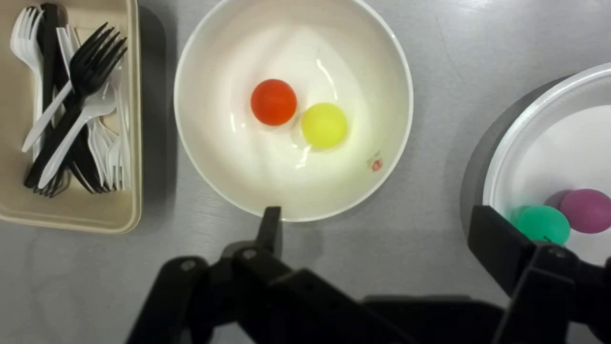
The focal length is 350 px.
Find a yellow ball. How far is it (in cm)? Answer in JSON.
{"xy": [324, 125], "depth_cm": 29.3}
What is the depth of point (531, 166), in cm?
32.4
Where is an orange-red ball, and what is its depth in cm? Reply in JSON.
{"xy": [273, 102], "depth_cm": 29.0}
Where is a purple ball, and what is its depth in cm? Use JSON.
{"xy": [587, 210], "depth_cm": 30.3}
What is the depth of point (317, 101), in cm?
31.8
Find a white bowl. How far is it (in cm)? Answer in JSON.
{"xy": [215, 120], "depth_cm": 30.6}
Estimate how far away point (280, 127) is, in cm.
32.3
